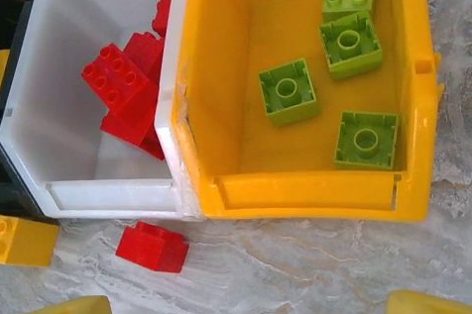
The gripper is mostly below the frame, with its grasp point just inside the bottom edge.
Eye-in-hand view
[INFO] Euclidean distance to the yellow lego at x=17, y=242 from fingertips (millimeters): 232
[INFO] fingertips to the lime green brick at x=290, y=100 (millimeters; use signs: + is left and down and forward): (-28, -6, 165)
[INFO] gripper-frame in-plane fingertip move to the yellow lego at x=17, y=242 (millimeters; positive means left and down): (156, 88)
